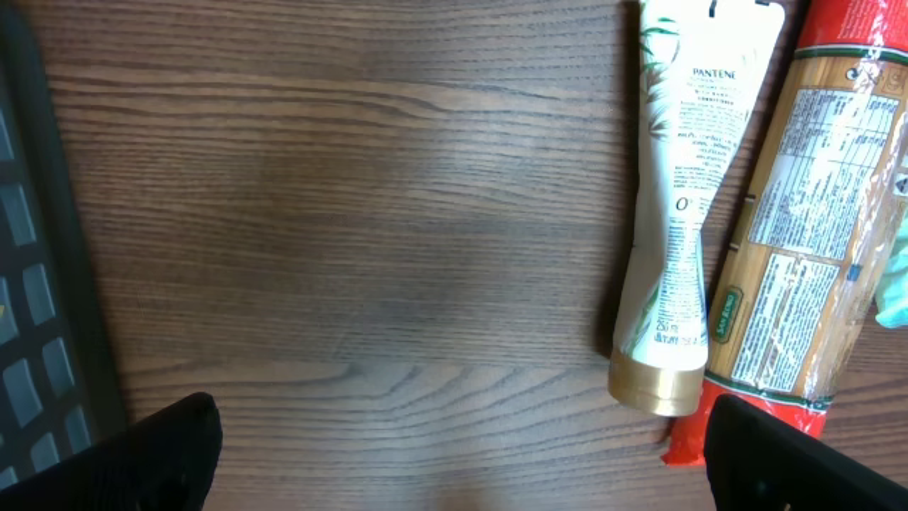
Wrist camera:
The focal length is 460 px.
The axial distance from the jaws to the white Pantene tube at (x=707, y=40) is 17.2 centimeters.
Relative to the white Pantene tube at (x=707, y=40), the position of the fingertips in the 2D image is lower.
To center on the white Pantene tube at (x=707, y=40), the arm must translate right.
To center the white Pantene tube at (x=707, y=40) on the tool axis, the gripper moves 12.1 centimeters to the right and 6.9 centimeters up.
